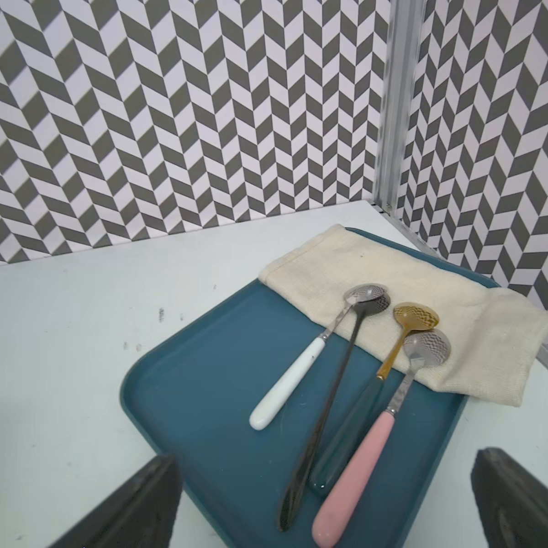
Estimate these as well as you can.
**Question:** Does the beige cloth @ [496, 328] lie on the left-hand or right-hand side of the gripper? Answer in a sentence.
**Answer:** The lateral correction needed for the beige cloth @ [496, 328] is to the right.

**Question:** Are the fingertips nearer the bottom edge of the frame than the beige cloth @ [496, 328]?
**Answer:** Yes.

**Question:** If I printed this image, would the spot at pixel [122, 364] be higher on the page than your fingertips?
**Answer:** Yes.

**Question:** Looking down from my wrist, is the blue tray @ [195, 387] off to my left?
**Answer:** Yes.

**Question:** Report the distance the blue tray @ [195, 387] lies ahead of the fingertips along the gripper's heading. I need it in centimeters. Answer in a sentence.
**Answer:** The forward distance from the fingertips along the approach axis to the blue tray @ [195, 387] is 12.4 centimetres.

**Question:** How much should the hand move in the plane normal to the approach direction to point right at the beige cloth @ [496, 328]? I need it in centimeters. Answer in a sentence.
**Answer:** The alignment correction needed for the beige cloth @ [496, 328] in the gripper's own frame is 16.0 centimetres to the right and 5.8 centimetres down.

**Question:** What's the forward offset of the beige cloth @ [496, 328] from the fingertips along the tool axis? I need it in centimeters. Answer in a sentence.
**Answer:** Along where the gripper points, the separation between its tips and the beige cloth @ [496, 328] is 15.2 centimetres.

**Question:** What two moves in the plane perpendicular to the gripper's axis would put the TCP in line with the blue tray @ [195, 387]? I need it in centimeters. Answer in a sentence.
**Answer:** To line the gripper up with the blue tray @ [195, 387] in its own frame, it should move 8.8 centimetres to the left and 9.4 centimetres down.

